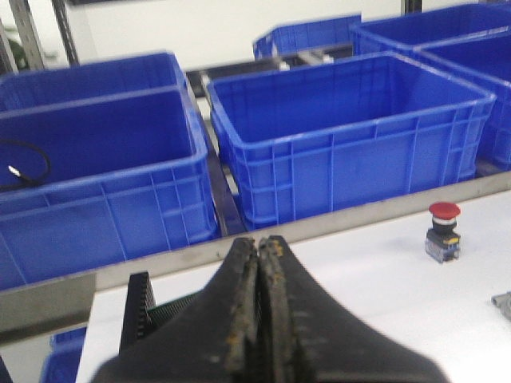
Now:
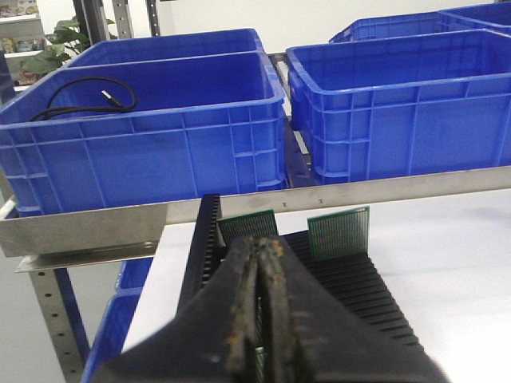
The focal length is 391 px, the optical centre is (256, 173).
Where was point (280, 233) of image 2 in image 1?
hidden
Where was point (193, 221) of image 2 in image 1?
[125, 285]
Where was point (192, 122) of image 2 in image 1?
[113, 189]
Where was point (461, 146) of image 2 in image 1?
[376, 179]
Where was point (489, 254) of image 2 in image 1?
[406, 292]
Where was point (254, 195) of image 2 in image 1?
[185, 250]
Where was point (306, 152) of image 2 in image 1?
[237, 192]
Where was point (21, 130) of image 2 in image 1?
out of view
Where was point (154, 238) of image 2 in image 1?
[85, 307]
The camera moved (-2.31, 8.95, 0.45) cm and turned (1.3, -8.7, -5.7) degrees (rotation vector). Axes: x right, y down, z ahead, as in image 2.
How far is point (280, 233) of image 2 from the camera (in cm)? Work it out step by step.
In image 1: hidden, so can't triangulate
Depth ≈ 55.3 cm
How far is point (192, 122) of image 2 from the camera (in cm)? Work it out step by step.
In image 1: (113, 189)
Lens distortion: small
With the camera's turn undone = (113, 189) rotated by (-1.3, 8.7, 5.7) degrees = (176, 186)
Shift in y = 186 - 122 = 64 px
Pixels from centre = 186 - 173 = 13 px
Depth = (focal length × move down - pixels from centre × move ahead) / shift = (391 × 8.95 - 13 × 0.45) / 64 = (3499.45 - 5.85) / 64 = 3493.6 / 64 = 54.6 cm
